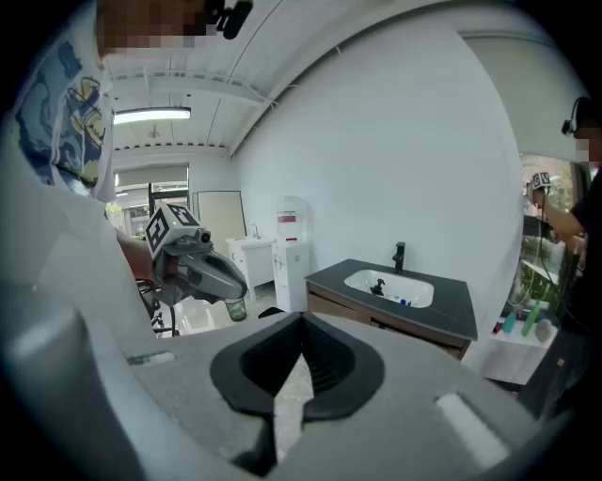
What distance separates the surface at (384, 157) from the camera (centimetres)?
75.5 centimetres
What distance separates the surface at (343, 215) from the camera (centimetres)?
108.1 centimetres
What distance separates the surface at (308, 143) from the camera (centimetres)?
124.4 centimetres
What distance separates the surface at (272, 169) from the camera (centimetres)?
182.9 centimetres
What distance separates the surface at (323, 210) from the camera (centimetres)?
124.1 centimetres
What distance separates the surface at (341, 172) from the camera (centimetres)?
102.5 centimetres
